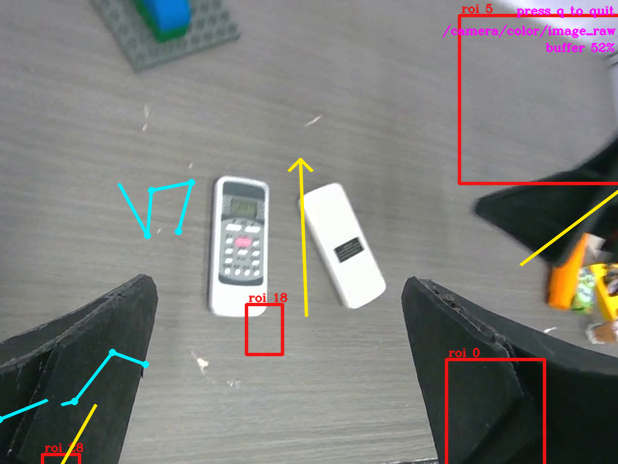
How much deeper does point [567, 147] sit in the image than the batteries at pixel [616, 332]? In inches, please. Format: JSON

{"value_in": 5}

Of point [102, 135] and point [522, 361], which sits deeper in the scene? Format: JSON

{"value": "point [102, 135]"}

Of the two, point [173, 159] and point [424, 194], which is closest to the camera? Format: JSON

{"value": "point [173, 159]"}

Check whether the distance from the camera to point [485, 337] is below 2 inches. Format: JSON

{"value": false}

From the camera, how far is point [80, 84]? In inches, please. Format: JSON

{"value_in": 15}

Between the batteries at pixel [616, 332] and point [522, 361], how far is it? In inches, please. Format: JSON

{"value_in": 26}

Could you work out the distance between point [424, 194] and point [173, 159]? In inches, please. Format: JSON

{"value_in": 13}

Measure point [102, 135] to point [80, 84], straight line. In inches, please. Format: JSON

{"value_in": 2}

